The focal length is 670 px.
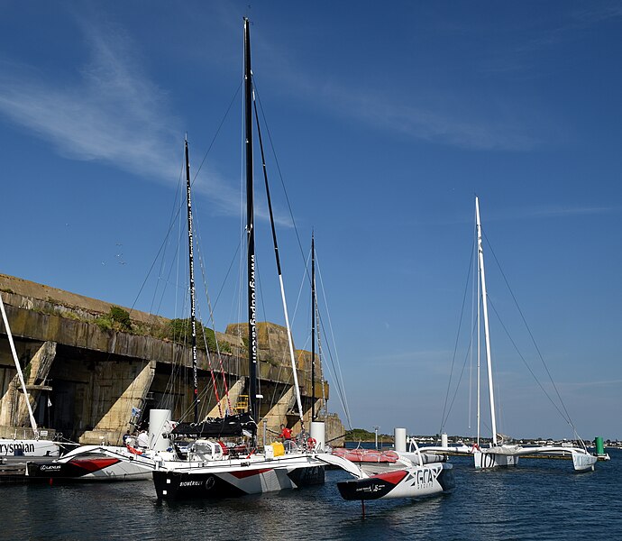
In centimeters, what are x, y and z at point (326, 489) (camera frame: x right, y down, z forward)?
(77, 1065, 3288)

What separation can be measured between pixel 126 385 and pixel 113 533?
27.6 meters

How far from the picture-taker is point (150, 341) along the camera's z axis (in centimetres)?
4719

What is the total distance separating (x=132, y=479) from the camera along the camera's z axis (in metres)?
33.9

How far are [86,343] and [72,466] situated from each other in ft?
38.0

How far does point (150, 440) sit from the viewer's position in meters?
32.7

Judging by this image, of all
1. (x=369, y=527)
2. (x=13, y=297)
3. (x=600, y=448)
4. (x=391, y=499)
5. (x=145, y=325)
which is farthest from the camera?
(x=600, y=448)

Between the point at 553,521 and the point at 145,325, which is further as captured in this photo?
the point at 145,325

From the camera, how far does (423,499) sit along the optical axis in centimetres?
2872

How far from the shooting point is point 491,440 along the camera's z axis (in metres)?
50.3

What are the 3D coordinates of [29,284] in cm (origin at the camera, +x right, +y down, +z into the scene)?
(-1899, 94, 4550)

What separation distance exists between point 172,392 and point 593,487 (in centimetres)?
3158

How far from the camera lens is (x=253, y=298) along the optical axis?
30250 mm

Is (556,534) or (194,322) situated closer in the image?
(556,534)

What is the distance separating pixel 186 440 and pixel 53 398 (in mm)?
13558

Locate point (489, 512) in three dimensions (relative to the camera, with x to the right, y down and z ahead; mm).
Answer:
(7052, 9587, 26734)

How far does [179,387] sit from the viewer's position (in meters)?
54.8

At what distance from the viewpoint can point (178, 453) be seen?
26469mm

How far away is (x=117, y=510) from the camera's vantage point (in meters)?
24.0

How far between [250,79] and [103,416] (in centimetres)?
2612

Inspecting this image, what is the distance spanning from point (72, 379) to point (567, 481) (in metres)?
33.4

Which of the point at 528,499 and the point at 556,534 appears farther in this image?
the point at 528,499

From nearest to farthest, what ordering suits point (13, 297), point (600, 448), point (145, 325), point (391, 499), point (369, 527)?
point (369, 527) < point (391, 499) < point (13, 297) < point (145, 325) < point (600, 448)
